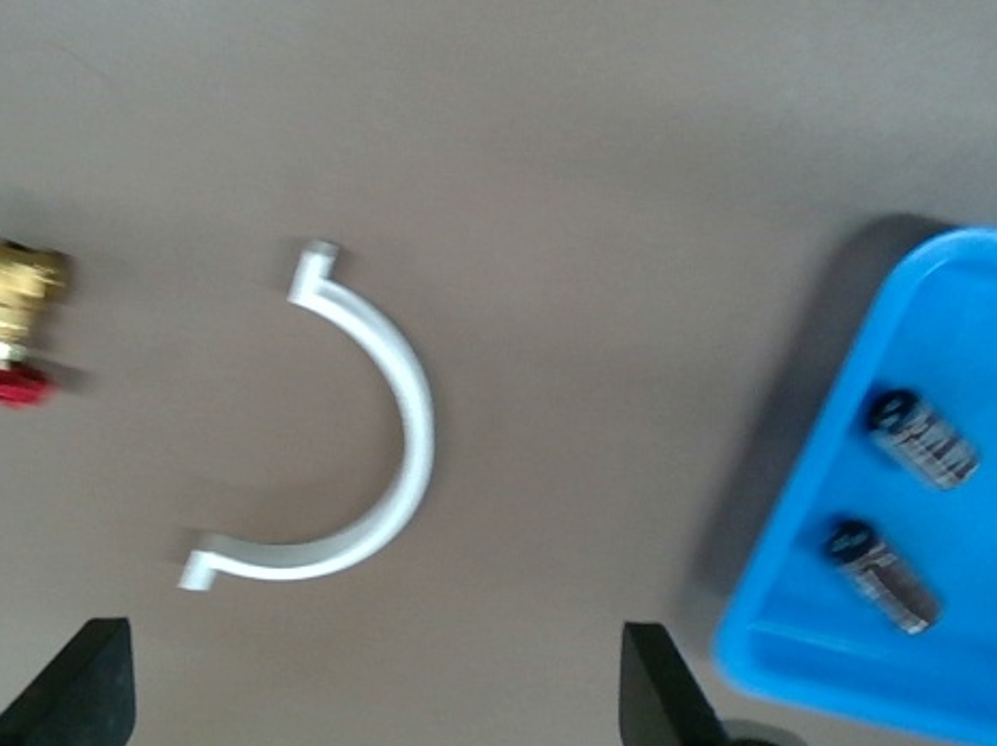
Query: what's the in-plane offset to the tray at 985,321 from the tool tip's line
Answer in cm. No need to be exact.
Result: Move the gripper 28 cm right and 6 cm up.
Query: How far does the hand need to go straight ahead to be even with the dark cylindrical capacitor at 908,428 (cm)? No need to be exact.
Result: Roughly 22 cm ahead of the tips.
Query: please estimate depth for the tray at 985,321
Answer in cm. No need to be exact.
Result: Looks like 40 cm.
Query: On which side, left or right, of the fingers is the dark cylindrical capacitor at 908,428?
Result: Going by the photo, right.
